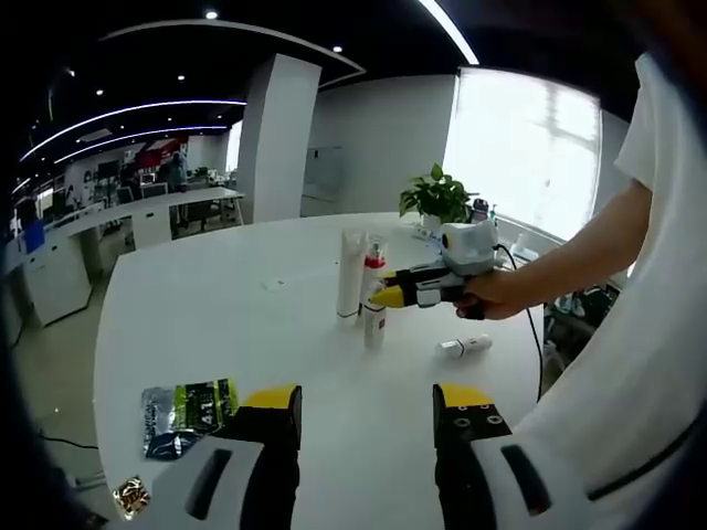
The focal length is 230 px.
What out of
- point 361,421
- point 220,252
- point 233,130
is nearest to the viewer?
point 361,421

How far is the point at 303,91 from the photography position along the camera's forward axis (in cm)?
207.9

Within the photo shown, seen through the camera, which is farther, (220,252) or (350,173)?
(350,173)

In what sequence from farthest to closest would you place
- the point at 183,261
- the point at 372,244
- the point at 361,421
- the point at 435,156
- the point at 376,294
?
the point at 435,156
the point at 183,261
the point at 372,244
the point at 376,294
the point at 361,421

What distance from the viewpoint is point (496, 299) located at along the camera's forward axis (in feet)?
0.977

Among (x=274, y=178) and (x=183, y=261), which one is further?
(x=274, y=178)

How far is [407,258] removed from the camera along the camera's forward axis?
0.815m

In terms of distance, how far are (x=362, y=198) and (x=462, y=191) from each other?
2204mm

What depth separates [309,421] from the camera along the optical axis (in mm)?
245

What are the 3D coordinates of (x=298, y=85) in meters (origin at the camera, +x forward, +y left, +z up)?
(1.999, 0.782, 2.328)

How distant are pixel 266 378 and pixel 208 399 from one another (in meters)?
0.094

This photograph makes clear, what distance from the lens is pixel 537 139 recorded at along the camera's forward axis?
1544 millimetres

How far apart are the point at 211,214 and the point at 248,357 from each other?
322.0 centimetres

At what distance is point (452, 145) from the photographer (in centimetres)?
215.4

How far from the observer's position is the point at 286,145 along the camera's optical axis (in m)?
2.351

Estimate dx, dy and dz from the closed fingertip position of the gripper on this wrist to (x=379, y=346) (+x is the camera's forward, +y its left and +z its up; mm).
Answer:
(265, -29, -64)

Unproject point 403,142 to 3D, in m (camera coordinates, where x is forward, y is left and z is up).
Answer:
(2.470, -0.484, 1.663)

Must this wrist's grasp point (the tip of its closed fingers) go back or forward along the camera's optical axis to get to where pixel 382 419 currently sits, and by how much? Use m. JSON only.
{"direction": "forward", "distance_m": 0.139}

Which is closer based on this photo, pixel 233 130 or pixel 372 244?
pixel 372 244

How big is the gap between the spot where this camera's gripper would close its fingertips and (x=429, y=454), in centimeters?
20.2

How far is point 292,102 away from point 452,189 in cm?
235.5

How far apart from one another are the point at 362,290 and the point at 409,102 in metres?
2.925

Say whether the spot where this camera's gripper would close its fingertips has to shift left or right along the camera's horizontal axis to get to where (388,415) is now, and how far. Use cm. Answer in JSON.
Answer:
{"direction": "right", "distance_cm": 3.4}

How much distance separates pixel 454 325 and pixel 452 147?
242.9 centimetres

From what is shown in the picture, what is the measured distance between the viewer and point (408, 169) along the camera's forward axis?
254.7 centimetres

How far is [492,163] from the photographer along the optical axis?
195.5 cm

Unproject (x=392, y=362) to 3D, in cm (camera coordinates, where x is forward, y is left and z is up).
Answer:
(36.1, -4.7, -13.5)
